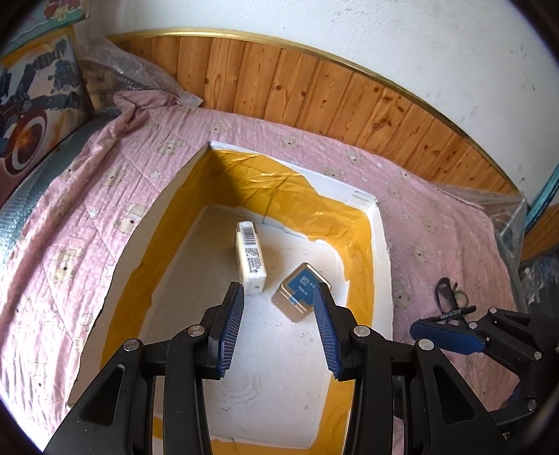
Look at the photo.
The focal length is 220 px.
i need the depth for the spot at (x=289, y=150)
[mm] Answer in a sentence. The spot at (x=289, y=150) sits 496 millimetres from the camera.
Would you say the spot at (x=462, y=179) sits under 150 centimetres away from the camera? yes
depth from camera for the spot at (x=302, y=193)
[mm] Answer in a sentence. From where the picture was taken, the spot at (x=302, y=193) is about 283 millimetres away.
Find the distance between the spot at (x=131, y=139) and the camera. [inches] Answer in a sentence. The estimated depth of the spot at (x=131, y=139) from the camera is 15.1 inches.
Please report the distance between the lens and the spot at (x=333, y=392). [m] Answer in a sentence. The z-distance from the camera to the spot at (x=333, y=392) is 0.187 metres.
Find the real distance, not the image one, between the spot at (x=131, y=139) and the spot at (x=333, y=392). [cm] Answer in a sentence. The segment joining the spot at (x=131, y=139) and the spot at (x=333, y=392) has a length of 57.2 centimetres.
